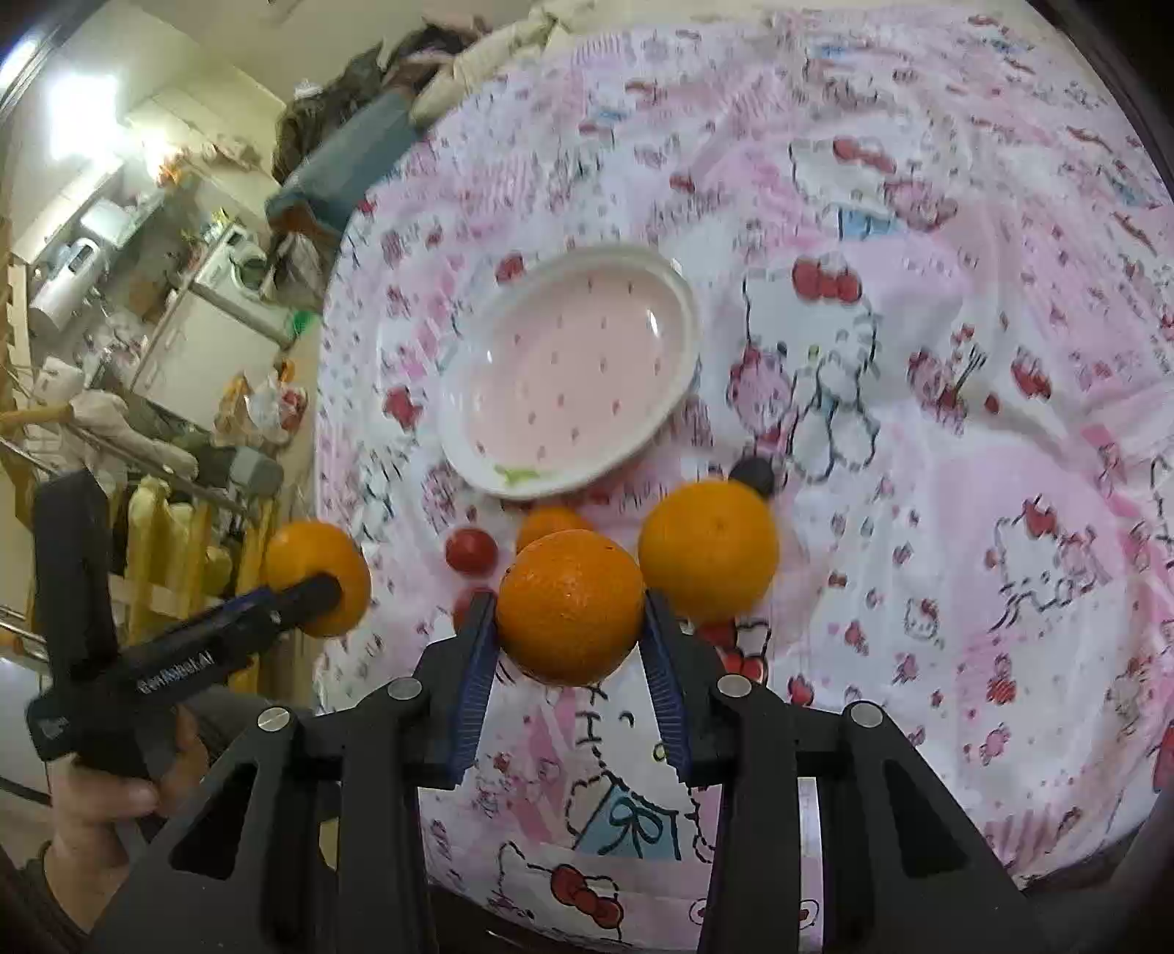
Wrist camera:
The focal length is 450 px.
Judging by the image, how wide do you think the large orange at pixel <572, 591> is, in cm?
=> Close to 3.5 centimeters.
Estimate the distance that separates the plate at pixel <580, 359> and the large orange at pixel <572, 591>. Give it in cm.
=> roughly 23.4 centimeters
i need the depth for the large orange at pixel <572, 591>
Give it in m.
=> Roughly 0.102 meters.
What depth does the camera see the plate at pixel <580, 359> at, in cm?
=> Roughly 30.6 centimeters.
